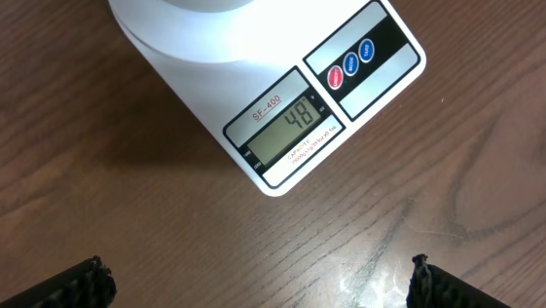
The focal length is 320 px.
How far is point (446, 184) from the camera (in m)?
0.239
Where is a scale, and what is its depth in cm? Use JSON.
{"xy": [285, 65], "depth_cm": 21.3}
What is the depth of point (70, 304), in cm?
7.9
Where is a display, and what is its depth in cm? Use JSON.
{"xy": [301, 116], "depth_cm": 21.7}
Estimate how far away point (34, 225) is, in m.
0.230
